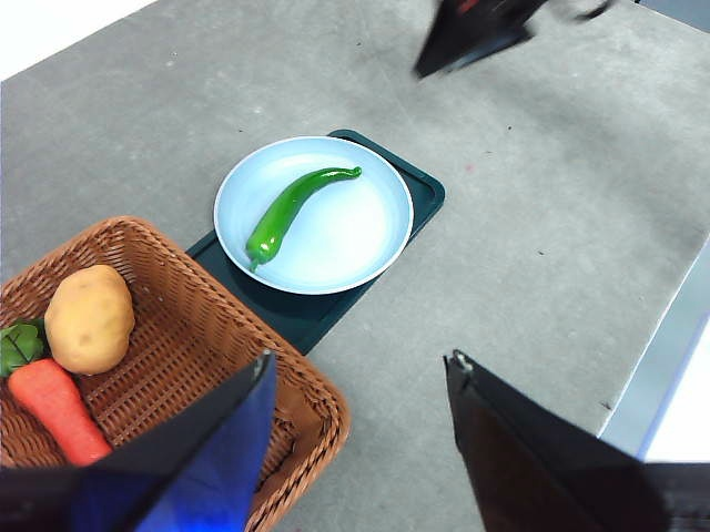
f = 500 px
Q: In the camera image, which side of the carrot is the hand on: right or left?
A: right
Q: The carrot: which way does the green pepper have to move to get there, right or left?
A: left
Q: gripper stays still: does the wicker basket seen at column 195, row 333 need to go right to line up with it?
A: yes
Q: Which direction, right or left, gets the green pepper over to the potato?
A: left
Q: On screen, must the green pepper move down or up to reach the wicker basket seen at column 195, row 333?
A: down
